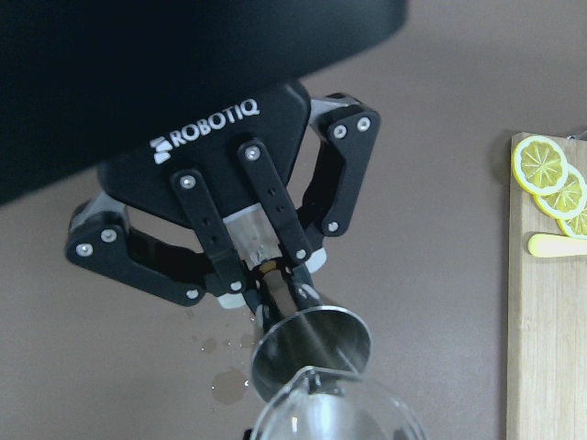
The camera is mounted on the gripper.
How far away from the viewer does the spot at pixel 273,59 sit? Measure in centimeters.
About 6.1 cm
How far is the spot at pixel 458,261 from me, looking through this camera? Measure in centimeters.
About 40.9 cm
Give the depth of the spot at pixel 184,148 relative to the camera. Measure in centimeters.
About 15.7 cm
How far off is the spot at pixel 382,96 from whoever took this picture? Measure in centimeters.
About 40.2 cm
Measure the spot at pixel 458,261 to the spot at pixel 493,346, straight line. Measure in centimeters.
About 9.0 cm
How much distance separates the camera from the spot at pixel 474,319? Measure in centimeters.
About 40.9 cm
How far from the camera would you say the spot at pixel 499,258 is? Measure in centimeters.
About 42.0 cm
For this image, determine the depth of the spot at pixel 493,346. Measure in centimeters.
About 41.2 cm
